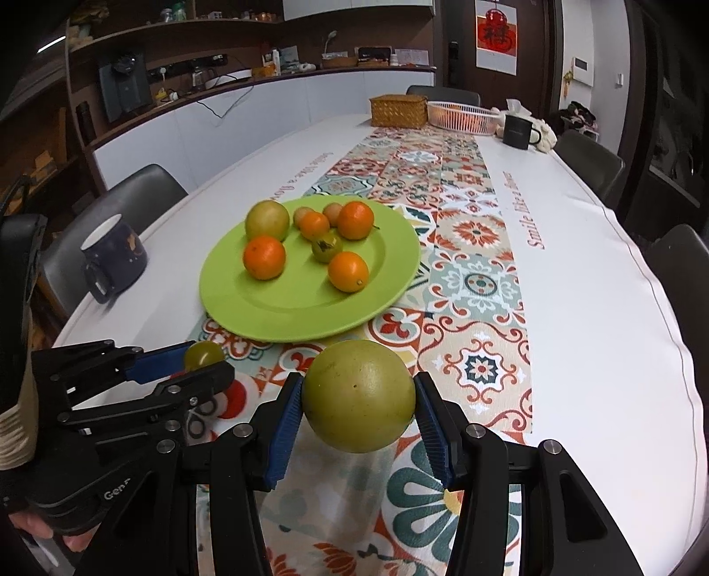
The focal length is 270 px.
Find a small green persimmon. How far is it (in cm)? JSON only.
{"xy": [204, 355], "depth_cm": 14.0}
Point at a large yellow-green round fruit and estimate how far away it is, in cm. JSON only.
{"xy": [358, 395], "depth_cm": 9.2}
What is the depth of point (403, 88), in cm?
133.9
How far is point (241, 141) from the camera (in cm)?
109.0
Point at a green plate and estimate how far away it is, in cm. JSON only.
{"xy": [275, 310], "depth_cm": 21.4}
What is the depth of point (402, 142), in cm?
56.3
